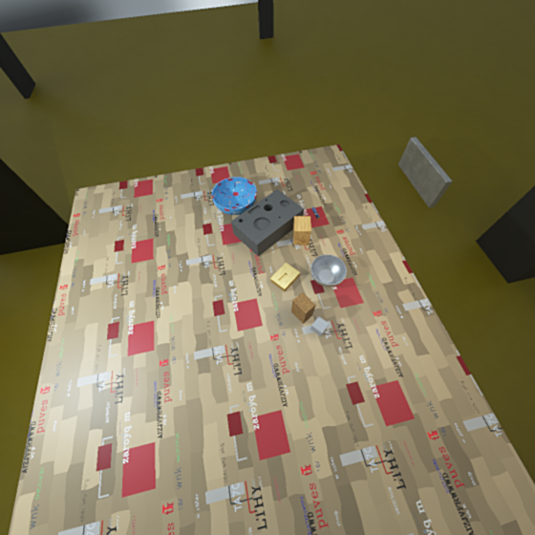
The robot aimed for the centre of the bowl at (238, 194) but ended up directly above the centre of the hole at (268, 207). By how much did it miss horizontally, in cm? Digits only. 12.3
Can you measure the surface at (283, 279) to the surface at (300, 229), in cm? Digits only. 14.4
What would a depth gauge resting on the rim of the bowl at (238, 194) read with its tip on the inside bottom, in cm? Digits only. 5.1
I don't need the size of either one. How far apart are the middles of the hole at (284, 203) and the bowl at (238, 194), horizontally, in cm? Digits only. 16.0
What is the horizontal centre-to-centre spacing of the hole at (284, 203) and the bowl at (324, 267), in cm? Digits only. 24.1
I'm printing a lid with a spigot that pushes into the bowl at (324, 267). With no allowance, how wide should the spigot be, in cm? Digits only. 8.8
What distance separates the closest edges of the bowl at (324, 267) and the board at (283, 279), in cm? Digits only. 2.9
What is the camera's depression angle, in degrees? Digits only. 59
